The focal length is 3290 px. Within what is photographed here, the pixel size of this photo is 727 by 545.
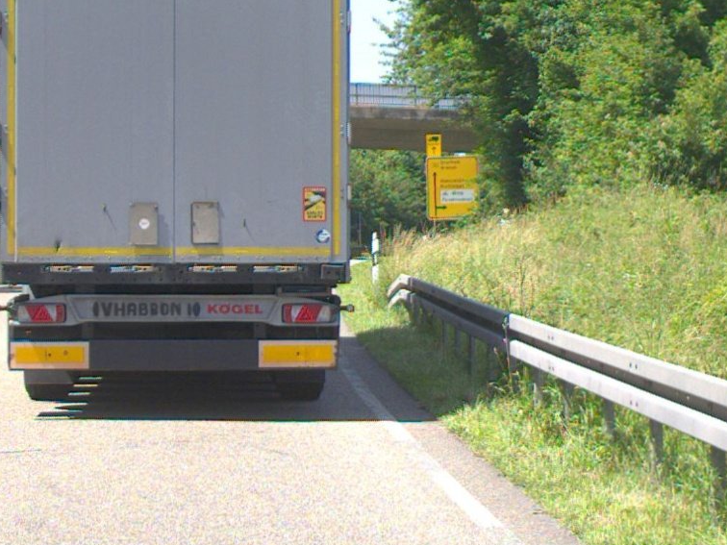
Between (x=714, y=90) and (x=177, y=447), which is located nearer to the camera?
(x=177, y=447)

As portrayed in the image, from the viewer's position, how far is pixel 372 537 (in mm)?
15428

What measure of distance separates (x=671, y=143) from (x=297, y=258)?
3931 cm

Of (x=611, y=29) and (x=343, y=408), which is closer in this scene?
(x=343, y=408)

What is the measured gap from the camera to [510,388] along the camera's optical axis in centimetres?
2575

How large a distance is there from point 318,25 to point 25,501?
670cm

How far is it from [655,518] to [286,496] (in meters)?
2.63

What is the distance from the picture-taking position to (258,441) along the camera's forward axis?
2150 centimetres

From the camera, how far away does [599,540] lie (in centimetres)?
1536

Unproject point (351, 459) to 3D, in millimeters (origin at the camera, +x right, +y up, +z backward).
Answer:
(-72, -1142, -20223)

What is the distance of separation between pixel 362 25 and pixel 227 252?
185 cm

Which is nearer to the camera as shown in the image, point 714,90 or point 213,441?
point 213,441

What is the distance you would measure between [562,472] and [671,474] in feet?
3.90

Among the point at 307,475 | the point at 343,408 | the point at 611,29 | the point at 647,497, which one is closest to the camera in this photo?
the point at 647,497

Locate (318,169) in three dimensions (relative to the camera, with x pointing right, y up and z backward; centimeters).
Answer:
(-31, 71, -2306)

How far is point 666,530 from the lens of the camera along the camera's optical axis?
50.3 ft

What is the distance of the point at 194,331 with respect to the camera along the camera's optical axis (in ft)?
84.6

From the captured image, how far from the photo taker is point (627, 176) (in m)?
66.7

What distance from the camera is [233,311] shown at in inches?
906

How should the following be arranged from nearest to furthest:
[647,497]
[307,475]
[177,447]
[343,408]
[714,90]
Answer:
[647,497] → [307,475] → [177,447] → [343,408] → [714,90]

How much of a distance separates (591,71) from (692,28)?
11.1 meters

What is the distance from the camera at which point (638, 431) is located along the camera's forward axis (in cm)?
1918

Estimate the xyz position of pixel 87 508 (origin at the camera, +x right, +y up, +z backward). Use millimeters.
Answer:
(-1398, -1194, -16712)
